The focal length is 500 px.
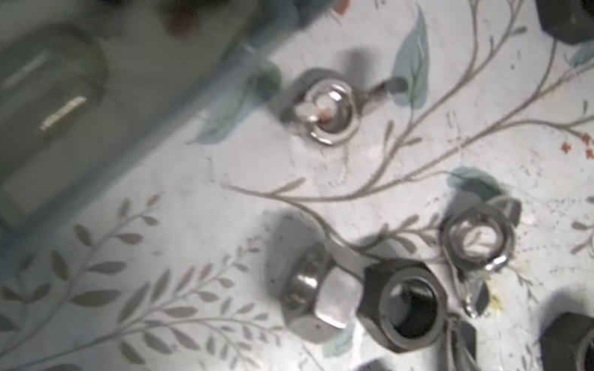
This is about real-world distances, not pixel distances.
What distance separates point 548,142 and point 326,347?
0.104 meters

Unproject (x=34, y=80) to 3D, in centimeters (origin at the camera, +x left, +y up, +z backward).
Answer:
(7.0, 2.6, -12.7)

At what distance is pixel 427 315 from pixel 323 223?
0.129ft

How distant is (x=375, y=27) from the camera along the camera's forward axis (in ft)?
0.542

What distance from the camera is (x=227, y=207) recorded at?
14.5 cm

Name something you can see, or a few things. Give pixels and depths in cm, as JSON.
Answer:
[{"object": "grey hex nut", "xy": [401, 307], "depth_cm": 16.3}, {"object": "silver hex nut", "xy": [316, 293], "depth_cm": 13.0}]

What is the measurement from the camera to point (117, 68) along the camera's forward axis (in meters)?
0.134

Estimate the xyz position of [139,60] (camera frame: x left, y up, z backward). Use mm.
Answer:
(45, 33, -137)

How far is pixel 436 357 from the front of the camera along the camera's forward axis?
0.167 meters

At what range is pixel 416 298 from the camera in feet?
0.529

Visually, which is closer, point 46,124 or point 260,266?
point 46,124

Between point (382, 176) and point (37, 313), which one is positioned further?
point (382, 176)

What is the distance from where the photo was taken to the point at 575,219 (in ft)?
0.623

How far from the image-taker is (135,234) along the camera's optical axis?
0.135 meters

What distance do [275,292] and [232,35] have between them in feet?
0.237

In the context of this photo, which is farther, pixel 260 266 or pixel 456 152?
pixel 456 152

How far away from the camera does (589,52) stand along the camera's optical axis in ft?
0.643

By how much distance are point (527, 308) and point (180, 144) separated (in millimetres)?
128
